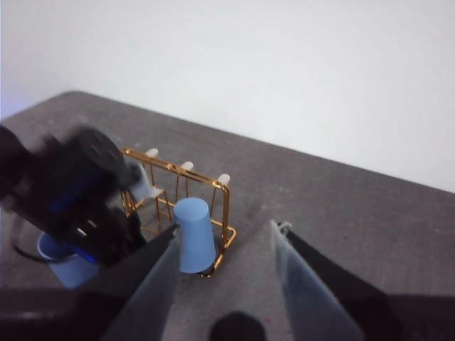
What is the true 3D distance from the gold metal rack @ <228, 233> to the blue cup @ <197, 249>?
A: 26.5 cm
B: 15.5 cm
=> B
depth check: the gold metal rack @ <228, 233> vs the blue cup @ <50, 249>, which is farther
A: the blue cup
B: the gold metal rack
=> B
